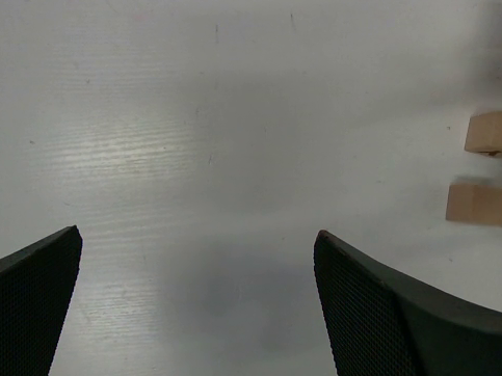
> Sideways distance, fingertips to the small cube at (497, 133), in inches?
right: 9.1
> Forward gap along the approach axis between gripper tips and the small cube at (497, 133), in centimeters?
15.8
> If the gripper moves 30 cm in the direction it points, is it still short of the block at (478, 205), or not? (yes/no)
no
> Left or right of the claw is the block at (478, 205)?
right
